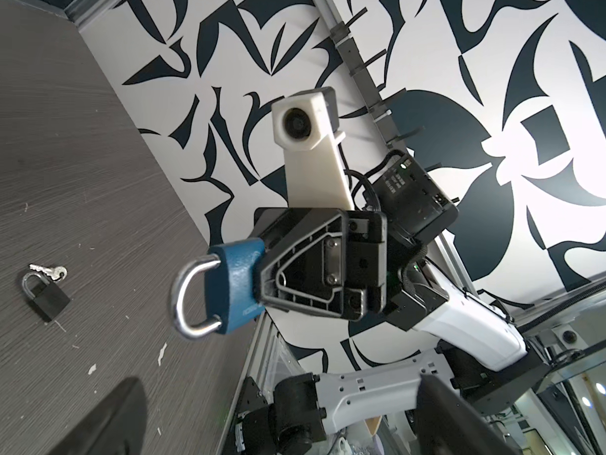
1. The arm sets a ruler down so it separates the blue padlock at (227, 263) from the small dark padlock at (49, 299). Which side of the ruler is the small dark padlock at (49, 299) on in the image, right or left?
Left
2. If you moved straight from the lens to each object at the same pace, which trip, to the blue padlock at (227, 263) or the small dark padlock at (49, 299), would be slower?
The small dark padlock
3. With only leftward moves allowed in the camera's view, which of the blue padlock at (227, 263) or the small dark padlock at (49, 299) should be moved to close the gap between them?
The blue padlock
